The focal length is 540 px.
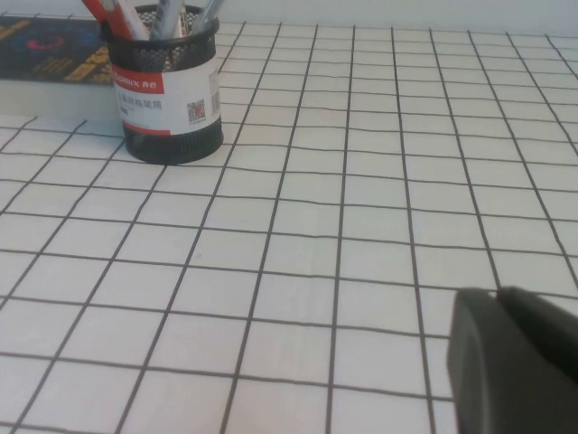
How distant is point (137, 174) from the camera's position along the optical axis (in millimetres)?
429

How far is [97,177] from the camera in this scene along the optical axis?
1.396ft

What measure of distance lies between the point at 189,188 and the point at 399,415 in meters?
0.23

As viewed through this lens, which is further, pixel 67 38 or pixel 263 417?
pixel 67 38

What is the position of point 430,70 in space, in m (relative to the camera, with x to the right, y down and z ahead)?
(0.161, -0.166, 0.595)

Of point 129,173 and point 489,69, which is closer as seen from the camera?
point 129,173

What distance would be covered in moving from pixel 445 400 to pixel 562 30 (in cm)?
58.9

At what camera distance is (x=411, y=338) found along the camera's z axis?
11.64 inches

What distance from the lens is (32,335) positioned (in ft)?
0.98

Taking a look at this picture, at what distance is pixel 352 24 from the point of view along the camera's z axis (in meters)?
0.71

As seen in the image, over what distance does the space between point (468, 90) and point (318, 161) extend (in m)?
0.21

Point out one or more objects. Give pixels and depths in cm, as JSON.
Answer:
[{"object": "pen holder", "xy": [169, 99], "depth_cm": 41.0}]

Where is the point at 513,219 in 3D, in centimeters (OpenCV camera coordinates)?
(16.0, -0.3, 38.1)

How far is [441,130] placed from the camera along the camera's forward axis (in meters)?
0.48

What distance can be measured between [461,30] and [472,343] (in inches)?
27.17

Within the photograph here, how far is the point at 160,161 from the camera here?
44.0 cm

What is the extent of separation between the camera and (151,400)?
0.27 meters

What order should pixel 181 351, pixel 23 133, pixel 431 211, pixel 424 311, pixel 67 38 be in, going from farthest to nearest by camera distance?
pixel 67 38, pixel 23 133, pixel 431 211, pixel 424 311, pixel 181 351
